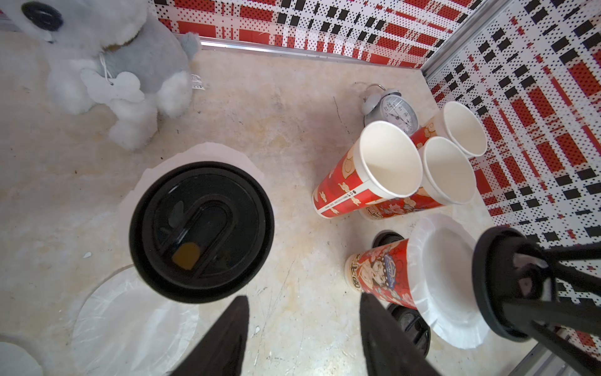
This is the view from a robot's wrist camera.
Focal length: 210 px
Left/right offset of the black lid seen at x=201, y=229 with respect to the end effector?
left: 6.5 cm
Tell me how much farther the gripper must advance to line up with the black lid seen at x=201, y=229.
approximately 4.6 cm
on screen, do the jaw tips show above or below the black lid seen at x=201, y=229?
below
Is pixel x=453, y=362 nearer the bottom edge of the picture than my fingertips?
yes
